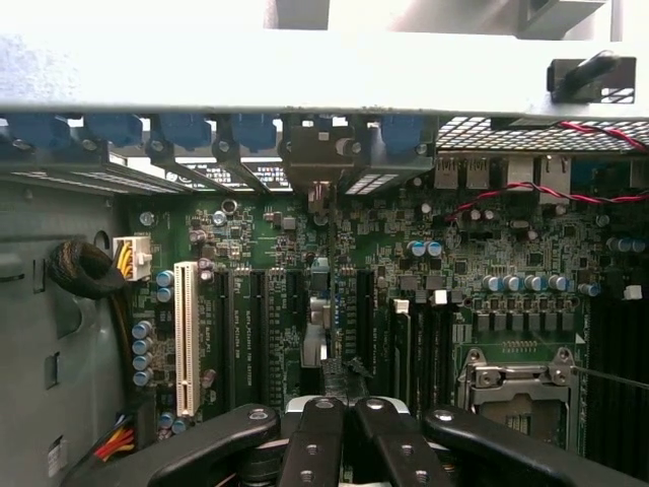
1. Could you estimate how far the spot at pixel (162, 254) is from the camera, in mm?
It's roughly 231mm from the lens.
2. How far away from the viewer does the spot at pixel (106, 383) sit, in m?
The depth is 0.216m.
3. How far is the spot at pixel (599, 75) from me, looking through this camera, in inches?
Looks like 3.1in.
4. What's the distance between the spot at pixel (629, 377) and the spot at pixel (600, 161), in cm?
It comes to 13.4cm.
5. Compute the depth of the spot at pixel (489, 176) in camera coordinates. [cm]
I'd estimate 22.2cm.
